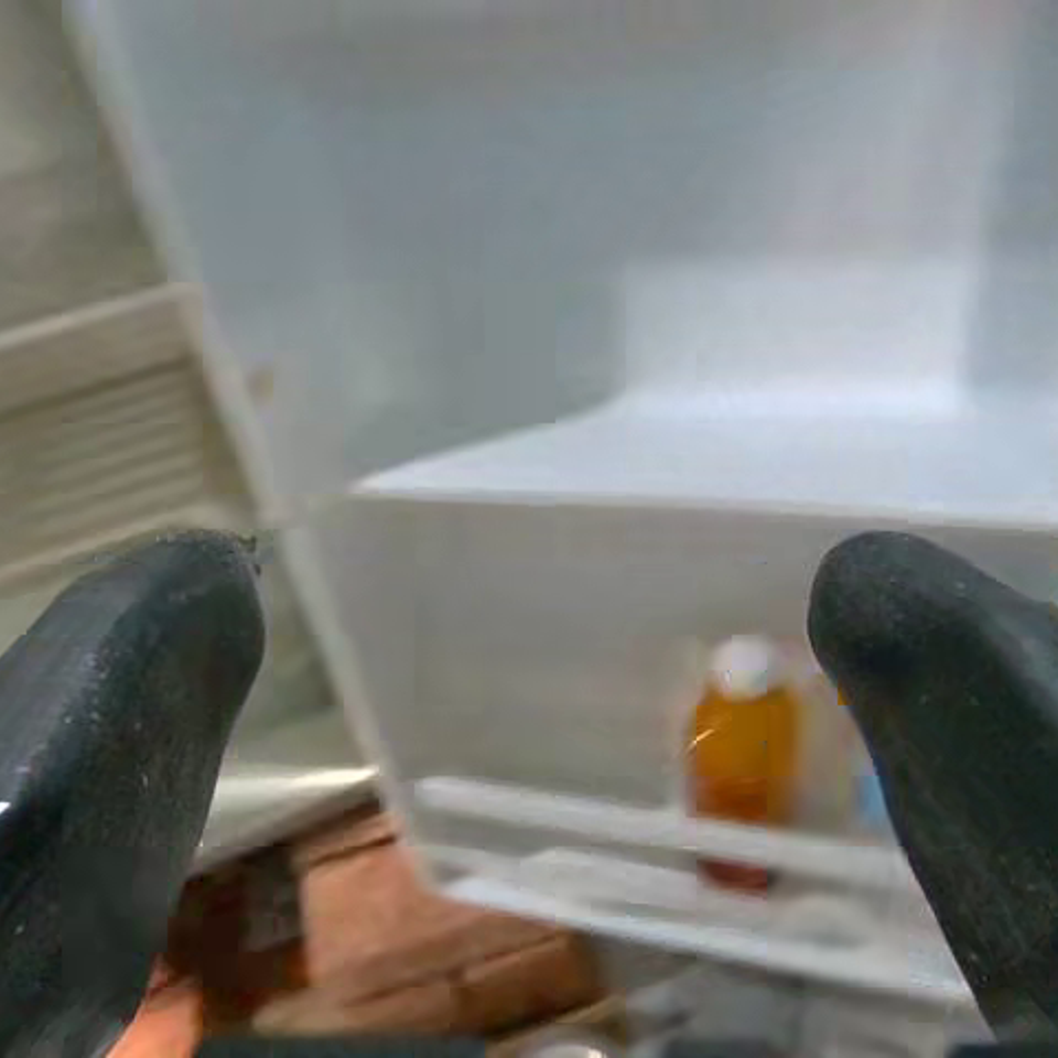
Question: Planning a pinch grasp on the white cap: how wide is it?
Answer: I'd put it at 3.9 centimetres.

